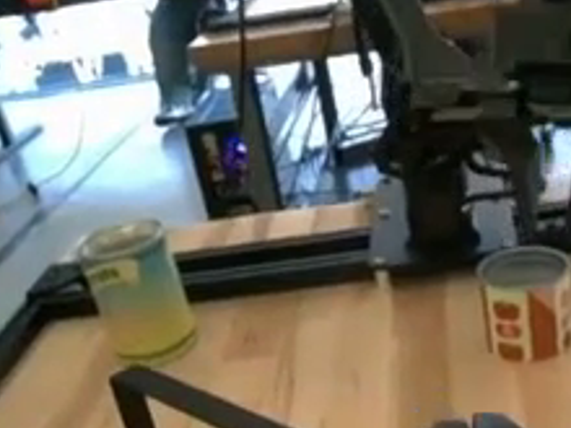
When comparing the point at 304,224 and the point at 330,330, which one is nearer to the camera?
the point at 330,330

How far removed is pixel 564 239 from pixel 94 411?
1.294ft

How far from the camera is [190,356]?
661 millimetres

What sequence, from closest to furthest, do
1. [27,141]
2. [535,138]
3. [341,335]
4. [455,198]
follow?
[535,138] → [341,335] → [455,198] → [27,141]

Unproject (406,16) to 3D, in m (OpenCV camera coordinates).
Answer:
(0.095, -0.151, 0.666)

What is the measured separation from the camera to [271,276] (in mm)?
734

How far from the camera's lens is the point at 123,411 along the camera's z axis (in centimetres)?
30.3

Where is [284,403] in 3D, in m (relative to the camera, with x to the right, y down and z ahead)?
(0.000, 0.131, 0.575)

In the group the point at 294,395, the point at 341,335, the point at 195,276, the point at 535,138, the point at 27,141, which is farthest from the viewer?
the point at 27,141

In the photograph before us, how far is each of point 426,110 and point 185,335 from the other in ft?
0.888

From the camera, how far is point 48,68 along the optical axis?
4.667 meters

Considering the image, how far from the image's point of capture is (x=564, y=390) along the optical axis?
0.517 meters

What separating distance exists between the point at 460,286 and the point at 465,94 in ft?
0.664

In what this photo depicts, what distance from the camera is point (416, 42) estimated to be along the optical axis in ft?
2.167

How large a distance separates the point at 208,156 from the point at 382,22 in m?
1.992

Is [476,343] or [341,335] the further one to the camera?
[341,335]

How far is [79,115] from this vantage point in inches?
190.92

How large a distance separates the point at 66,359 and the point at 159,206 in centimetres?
280.4

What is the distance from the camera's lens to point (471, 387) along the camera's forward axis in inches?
21.39

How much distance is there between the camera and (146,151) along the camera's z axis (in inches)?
166.22

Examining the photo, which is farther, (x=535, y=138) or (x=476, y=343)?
(x=476, y=343)

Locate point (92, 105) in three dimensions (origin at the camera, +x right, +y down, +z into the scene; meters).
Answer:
(-1.026, -0.572, 4.798)

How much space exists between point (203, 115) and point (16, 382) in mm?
2050
